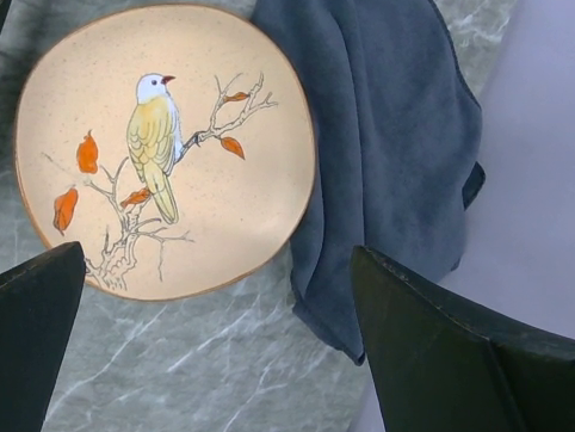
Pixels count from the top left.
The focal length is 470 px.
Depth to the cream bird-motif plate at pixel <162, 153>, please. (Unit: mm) 328 millimetres.
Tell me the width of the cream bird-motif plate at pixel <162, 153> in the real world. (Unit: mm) 197 millimetres.
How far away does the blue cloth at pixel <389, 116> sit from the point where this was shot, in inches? 14.8 inches.
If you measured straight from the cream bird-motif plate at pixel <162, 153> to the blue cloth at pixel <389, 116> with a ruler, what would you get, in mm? 184 millimetres.
